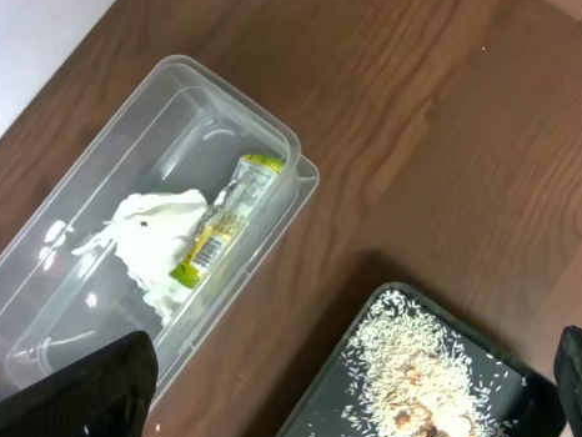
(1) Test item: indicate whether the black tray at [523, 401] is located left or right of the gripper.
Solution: right
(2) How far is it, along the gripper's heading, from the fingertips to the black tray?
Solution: 190 millimeters
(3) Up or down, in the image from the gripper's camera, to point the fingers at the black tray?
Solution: down
